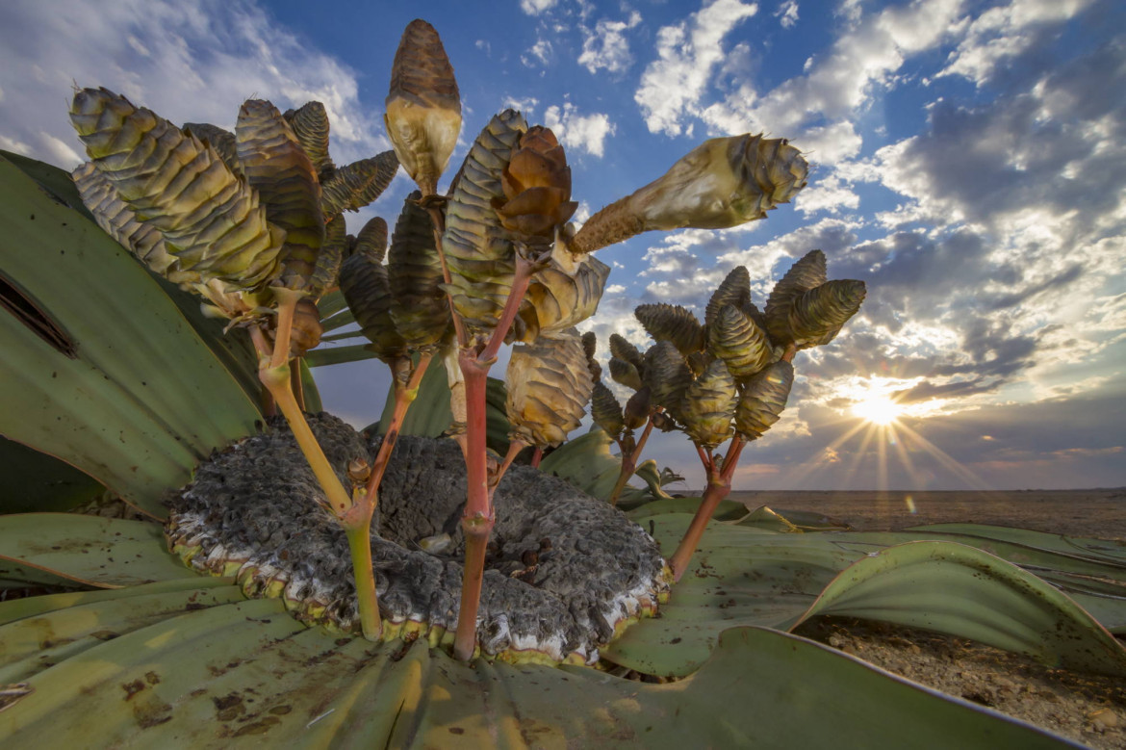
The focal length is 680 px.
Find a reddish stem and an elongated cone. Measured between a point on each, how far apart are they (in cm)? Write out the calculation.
Reddish stem: at (706, 504), depth ~ 46.0 cm
Elongated cone: at (703, 192), depth ~ 21.9 cm
Difference across the image ~ 15.6 cm
Depth difference = 46.0 - 21.9 = 24.1 cm
Straight-line distance = sqrt(difference across the image**2 + depth difference**2) = sqrt(15.6**2 + 24.1**2) = 28.7 cm
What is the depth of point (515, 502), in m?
0.511
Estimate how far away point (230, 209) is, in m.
0.236
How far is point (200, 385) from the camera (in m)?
0.458
